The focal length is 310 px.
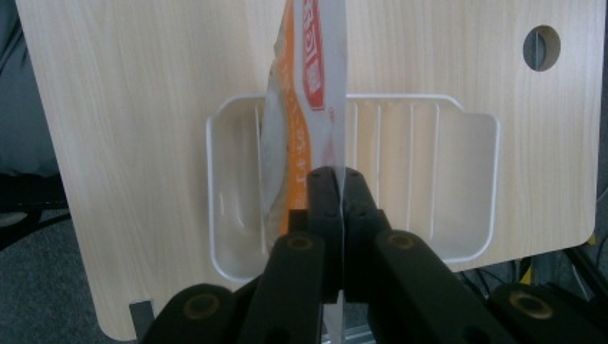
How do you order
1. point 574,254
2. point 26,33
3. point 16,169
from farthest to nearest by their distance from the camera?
1. point 574,254
2. point 16,169
3. point 26,33

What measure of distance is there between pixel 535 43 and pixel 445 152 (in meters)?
0.191

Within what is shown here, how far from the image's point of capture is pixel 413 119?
12.47 inches

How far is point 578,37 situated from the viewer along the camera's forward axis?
362 mm

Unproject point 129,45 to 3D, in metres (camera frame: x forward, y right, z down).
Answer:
(0.280, -0.157, -0.115)

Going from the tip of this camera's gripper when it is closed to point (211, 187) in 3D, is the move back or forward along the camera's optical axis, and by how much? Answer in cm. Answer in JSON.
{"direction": "forward", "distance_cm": 12.0}

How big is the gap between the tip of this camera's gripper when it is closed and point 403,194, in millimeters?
239

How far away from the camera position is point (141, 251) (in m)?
0.308

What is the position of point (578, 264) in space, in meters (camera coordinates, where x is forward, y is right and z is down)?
(0.866, 0.770, 0.259)

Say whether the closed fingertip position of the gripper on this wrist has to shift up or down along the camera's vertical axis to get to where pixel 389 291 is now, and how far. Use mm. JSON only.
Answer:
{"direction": "down", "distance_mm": 18}

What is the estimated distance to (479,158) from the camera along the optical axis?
0.272 meters

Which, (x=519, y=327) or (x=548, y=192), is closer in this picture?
(x=519, y=327)

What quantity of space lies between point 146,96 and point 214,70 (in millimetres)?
67

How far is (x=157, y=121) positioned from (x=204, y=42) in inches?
3.40

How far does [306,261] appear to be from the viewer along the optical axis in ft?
0.220

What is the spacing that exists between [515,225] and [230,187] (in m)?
0.347

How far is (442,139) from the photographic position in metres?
0.302

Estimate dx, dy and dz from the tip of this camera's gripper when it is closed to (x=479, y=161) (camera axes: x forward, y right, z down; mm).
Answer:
(159, 146, -16)

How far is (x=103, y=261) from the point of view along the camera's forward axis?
12.06 inches

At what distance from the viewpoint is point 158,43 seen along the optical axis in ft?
0.931

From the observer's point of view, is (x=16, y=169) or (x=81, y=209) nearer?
(x=81, y=209)

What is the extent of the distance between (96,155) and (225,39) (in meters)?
0.162

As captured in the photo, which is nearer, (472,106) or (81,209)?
(81,209)

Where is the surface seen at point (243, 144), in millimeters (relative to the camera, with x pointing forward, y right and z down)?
(308, -60, -27)

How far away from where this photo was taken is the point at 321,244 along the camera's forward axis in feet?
0.240

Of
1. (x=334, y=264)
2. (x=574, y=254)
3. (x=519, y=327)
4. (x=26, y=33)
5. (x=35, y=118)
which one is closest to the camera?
(x=519, y=327)

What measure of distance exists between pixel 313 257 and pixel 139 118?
27.9cm
